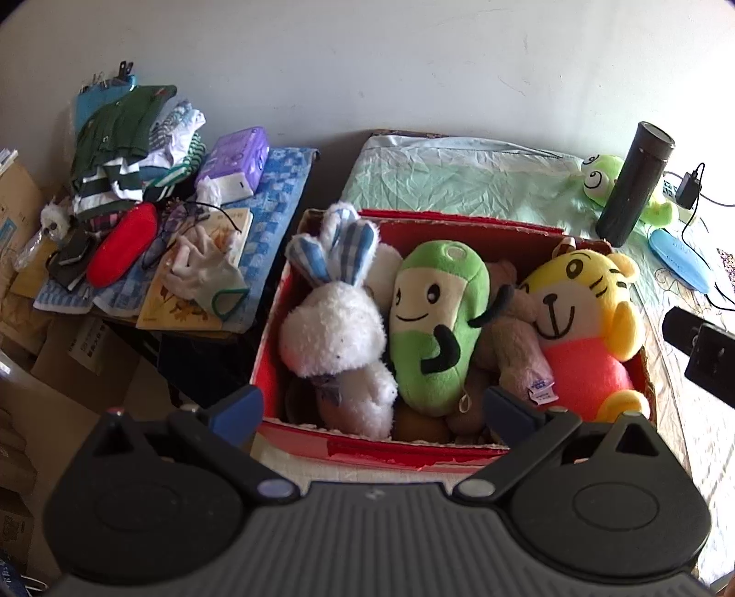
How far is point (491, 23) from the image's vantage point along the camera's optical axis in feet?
1.38

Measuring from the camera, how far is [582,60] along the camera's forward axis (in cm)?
42.7

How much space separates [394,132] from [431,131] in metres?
0.08

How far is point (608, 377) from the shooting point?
0.21 m

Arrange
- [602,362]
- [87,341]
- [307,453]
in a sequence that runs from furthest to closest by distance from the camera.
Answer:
1. [87,341]
2. [307,453]
3. [602,362]

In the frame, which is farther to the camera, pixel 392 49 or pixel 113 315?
pixel 392 49

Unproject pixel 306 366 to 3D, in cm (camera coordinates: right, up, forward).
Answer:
(-4.9, -4.1, 22.6)

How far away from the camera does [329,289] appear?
244mm

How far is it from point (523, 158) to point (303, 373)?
58.1cm

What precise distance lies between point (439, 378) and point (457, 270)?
78 mm

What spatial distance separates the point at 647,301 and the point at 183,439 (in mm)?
557

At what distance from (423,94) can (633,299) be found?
52.1 centimetres

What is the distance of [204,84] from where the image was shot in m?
0.57

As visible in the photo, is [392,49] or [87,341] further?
[87,341]

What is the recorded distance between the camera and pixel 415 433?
25.9 centimetres

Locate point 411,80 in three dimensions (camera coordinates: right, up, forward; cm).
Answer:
(6.2, 42.9, 54.8)

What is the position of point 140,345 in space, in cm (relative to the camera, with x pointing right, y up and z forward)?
(-74.9, -12.5, 88.0)

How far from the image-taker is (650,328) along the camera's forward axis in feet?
1.22

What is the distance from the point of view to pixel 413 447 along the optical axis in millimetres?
190

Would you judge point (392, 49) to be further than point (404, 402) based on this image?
Yes

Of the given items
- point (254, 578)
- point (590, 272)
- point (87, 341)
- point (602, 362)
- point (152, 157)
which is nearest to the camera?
point (254, 578)

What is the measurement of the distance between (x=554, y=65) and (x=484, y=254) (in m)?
0.48

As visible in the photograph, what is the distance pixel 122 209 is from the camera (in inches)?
18.45
